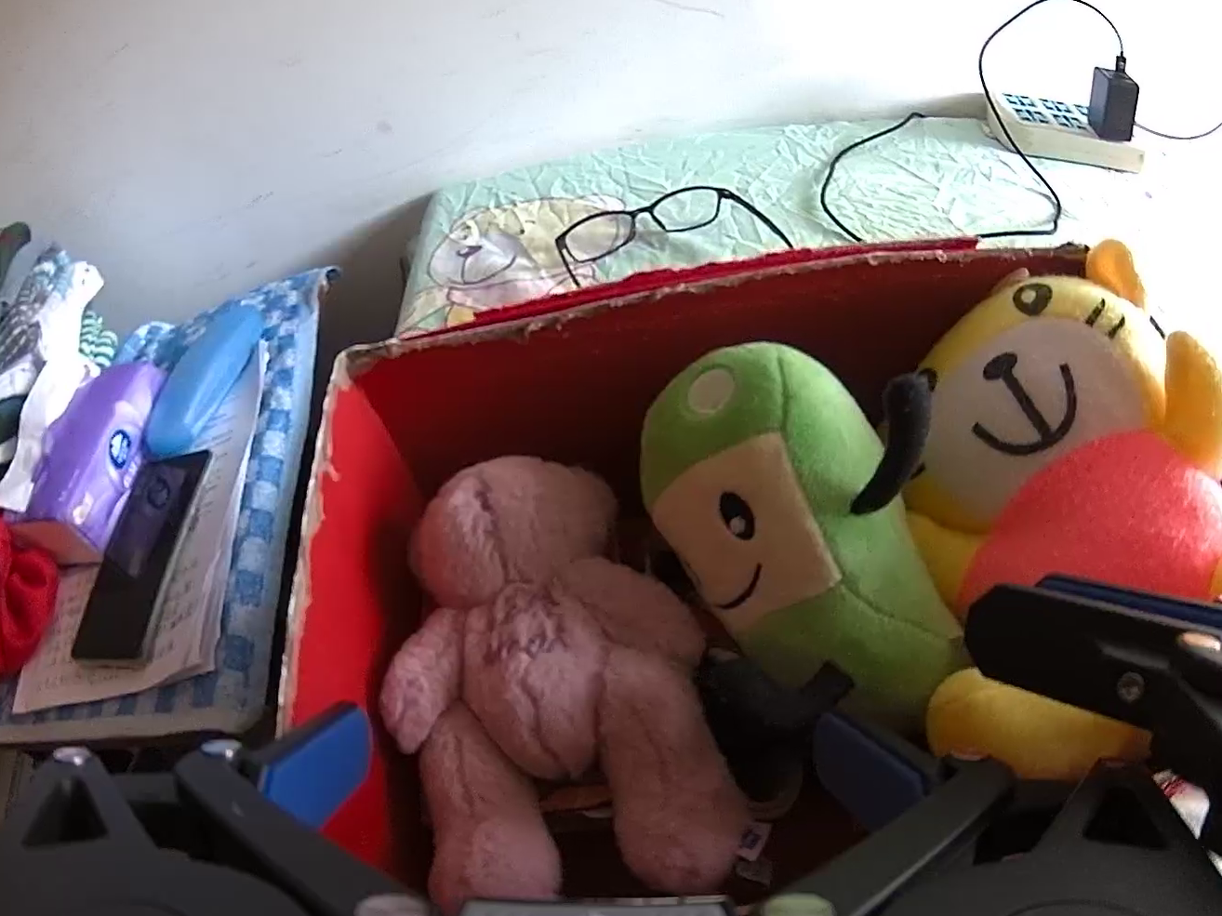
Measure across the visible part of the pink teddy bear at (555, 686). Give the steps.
Physical span ≈ 9.7 cm
Opposite edges: (388, 730), (702, 649)
Span in pixels = √((702 - 388)² + (730 - 649)²) = 324 px
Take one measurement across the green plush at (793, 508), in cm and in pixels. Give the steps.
Physical span ≈ 9.4 cm
Opposite edges: (772, 343), (816, 674)
Span in pixels = √((816 - 772)² + (674 - 343)²) = 334 px
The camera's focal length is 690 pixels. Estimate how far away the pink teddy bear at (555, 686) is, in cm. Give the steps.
Depth = focal length · physical span / span in pixels = 690 · 9.7 / 324 = 20.7 cm
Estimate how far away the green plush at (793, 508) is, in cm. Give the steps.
Depth = focal length · physical span / span in pixels = 690 · 9.4 / 334 = 19.4 cm
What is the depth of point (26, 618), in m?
0.355
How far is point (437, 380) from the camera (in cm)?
23.7
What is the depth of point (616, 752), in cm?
18.9
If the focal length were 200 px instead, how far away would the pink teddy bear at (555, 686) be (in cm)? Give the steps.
Depth = focal length · physical span / span in pixels = 200 · 9.7 / 324 = 6.0 cm
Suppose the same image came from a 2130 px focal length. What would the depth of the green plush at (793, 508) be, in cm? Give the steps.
Depth = focal length · physical span / span in pixels = 2130 · 9.4 / 334 = 59.9 cm
